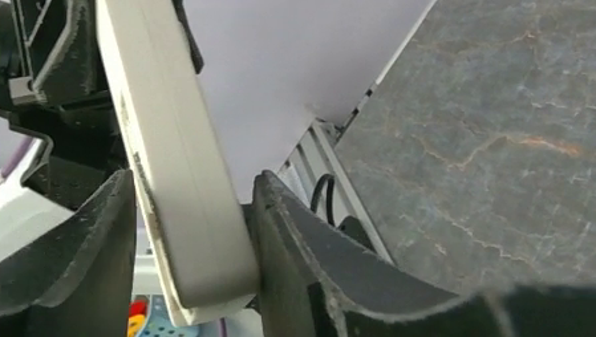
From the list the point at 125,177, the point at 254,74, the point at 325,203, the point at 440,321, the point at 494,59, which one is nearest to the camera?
the point at 440,321

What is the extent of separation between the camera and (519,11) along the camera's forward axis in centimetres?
52.8

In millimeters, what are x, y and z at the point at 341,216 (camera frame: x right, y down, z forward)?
(44, 51, 642)

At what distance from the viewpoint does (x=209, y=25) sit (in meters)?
0.700

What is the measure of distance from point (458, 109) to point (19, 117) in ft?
1.259

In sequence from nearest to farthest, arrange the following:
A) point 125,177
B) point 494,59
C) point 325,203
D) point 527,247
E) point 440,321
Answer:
point 440,321
point 125,177
point 527,247
point 494,59
point 325,203

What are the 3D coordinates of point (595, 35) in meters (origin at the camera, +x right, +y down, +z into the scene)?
(0.213, -0.098, 0.449)

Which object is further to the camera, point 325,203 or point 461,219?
point 325,203

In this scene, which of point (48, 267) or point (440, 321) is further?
point (48, 267)

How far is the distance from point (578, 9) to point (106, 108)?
0.373m

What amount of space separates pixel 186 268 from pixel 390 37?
26.58 inches

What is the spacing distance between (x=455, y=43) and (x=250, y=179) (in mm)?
353

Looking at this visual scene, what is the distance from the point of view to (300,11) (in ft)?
2.344

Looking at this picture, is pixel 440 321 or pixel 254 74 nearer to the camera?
pixel 440 321

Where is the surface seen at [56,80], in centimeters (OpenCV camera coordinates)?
(-8.8, -3.2, 19.6)

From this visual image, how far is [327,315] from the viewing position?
0.229 feet

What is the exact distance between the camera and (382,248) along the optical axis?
1.838 ft

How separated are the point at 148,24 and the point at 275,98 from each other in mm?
625

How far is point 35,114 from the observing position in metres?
0.328

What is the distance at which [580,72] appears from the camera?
1.468 feet

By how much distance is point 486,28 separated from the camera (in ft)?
1.836

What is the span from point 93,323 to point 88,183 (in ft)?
0.942

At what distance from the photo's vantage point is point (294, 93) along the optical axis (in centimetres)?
77.0
